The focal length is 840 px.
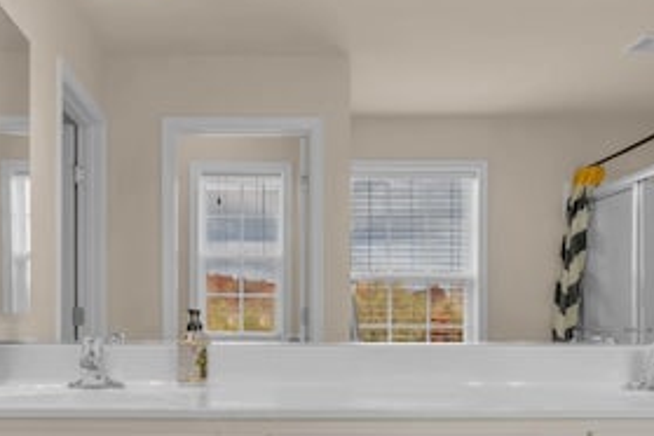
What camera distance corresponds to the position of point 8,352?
205 cm

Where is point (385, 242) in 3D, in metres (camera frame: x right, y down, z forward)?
(0.15, 0.07, 2.17)

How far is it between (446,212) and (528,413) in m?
0.73

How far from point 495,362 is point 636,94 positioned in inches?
30.3

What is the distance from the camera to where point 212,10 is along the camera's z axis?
7.30ft

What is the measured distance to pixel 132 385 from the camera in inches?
80.4

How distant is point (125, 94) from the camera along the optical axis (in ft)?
7.16

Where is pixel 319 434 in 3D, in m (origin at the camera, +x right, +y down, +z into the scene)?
(-0.01, 0.41, 1.55)

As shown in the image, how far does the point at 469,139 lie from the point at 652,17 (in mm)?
566

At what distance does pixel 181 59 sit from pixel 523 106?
882 mm

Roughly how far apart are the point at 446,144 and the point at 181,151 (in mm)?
680

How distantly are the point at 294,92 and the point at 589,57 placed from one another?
30.1 inches

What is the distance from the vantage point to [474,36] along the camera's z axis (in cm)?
228

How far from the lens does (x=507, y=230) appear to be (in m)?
2.19

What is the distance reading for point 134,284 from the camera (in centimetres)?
213

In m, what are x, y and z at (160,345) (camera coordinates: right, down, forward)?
(-0.43, 0.33, 2.10)

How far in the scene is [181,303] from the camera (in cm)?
213

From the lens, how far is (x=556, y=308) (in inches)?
85.8
